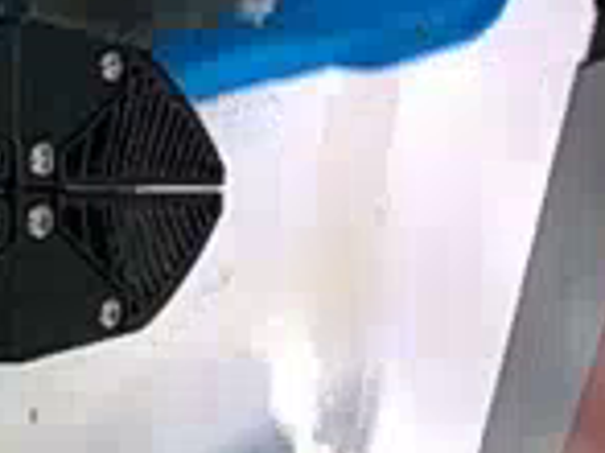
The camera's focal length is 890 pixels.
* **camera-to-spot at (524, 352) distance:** 106.5 inches
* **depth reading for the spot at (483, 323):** 25.8 inches
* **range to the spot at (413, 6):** 13.4 inches
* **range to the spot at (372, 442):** 25.0 inches
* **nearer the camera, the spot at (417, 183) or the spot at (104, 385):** the spot at (104, 385)
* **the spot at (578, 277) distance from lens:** 104.7 inches
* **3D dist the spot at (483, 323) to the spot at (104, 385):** 12.1 inches
